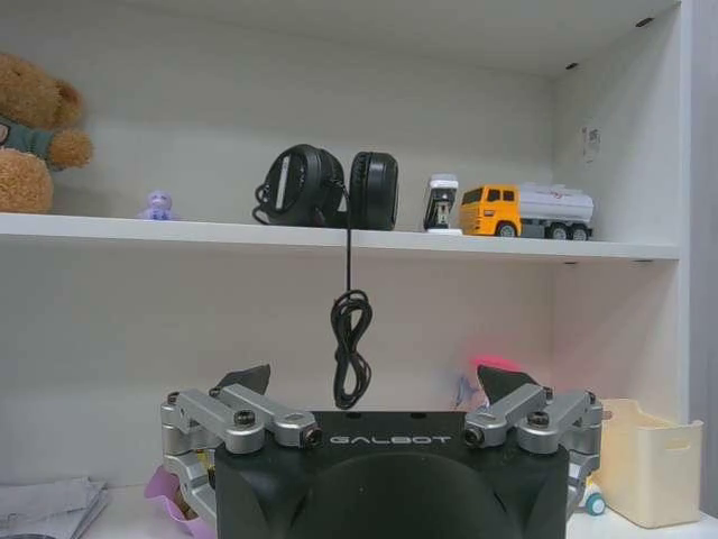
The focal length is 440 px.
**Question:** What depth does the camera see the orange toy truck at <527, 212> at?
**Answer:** about 63.6 cm

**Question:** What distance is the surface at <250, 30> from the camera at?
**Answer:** about 65.1 cm

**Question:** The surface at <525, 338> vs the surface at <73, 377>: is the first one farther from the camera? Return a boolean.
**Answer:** true

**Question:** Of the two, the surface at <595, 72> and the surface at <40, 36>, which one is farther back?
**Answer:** the surface at <595, 72>

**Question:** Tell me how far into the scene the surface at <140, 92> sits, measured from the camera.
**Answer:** about 61.1 cm

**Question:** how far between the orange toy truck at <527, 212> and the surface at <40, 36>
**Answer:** about 70.8 cm

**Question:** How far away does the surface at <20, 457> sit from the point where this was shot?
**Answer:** about 57.5 cm

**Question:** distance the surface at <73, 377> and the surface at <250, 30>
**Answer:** about 55.7 cm

